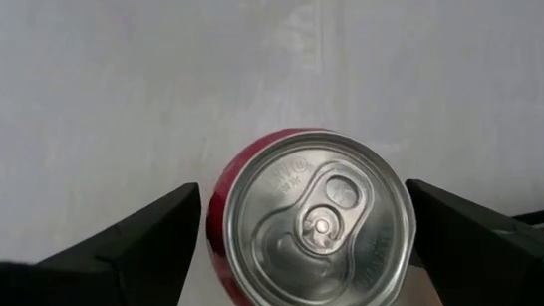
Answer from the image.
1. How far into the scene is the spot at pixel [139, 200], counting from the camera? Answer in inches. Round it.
Around 8 inches.
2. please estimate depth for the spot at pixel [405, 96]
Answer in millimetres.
243 millimetres from the camera.
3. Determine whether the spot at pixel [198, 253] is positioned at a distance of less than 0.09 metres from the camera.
Nope.
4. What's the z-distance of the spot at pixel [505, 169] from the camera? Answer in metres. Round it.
Approximately 0.24 metres.
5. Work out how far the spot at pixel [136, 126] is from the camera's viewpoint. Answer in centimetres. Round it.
Depth: 21 centimetres.
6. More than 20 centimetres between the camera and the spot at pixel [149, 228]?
Nope.
